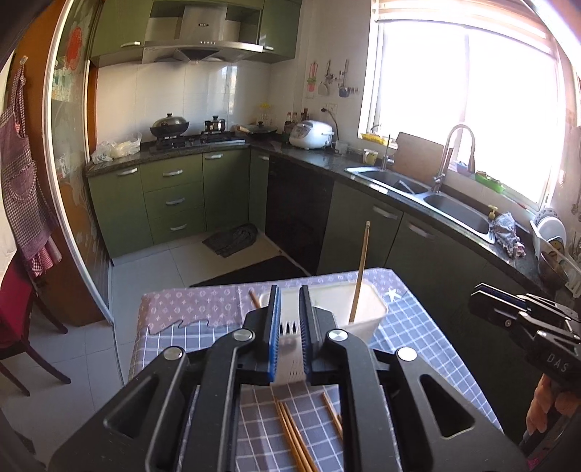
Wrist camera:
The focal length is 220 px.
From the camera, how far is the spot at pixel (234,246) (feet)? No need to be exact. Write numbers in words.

six feet

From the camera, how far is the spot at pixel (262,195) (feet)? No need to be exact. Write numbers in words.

six feet

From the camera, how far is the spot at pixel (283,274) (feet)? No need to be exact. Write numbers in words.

five feet

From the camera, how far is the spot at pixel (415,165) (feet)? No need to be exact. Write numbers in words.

four feet

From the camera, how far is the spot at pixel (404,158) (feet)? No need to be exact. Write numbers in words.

four feet

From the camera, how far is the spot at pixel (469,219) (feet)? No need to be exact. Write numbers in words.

three feet

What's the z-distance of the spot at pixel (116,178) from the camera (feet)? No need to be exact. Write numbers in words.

four feet

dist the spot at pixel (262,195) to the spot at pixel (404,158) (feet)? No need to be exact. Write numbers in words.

four feet

